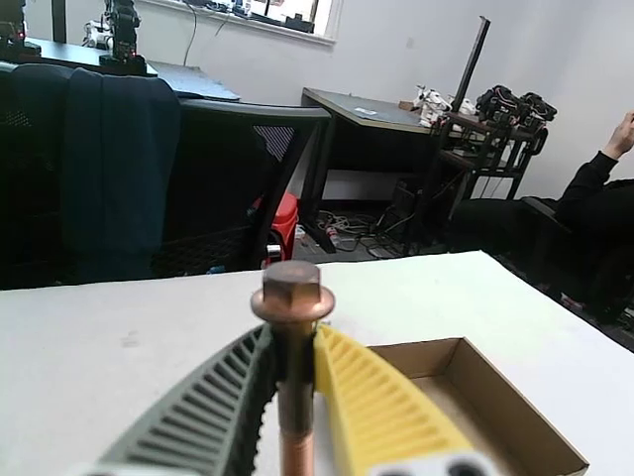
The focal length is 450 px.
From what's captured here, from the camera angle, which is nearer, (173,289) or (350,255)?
(173,289)

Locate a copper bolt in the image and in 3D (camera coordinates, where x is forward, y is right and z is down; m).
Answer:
(289, 366), at (0.117, -0.008, 0.033)

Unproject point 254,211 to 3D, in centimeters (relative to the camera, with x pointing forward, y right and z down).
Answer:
(81.8, -11.8, -5.3)

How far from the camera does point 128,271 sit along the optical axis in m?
0.534

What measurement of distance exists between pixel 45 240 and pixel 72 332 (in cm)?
19.4

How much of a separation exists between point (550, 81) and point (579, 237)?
1.253m

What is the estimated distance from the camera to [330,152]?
2435 millimetres

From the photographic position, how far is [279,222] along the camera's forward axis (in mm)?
1476

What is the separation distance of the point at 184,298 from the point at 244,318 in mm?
72

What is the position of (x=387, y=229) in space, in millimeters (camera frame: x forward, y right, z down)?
(2528, 394, -62)

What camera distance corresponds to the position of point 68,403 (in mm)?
347

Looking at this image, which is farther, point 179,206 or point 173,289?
point 179,206

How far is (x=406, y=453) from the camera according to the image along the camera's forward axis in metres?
0.079

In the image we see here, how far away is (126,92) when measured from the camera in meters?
0.481

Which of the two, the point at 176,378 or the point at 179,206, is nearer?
the point at 176,378

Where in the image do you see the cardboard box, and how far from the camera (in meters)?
[475, 398], 0.431 meters

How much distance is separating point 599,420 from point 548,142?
2327 mm

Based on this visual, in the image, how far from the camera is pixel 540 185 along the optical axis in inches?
97.67

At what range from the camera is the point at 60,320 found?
1.403 ft
